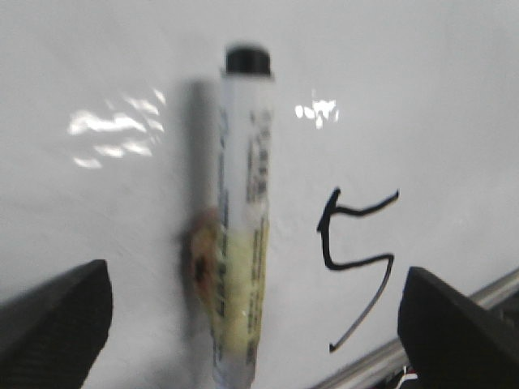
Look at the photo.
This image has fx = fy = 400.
[request] fingertips to the marker pen at (247, 83) under 0.034 metres?
1) Yes 2) No
[reply] 2
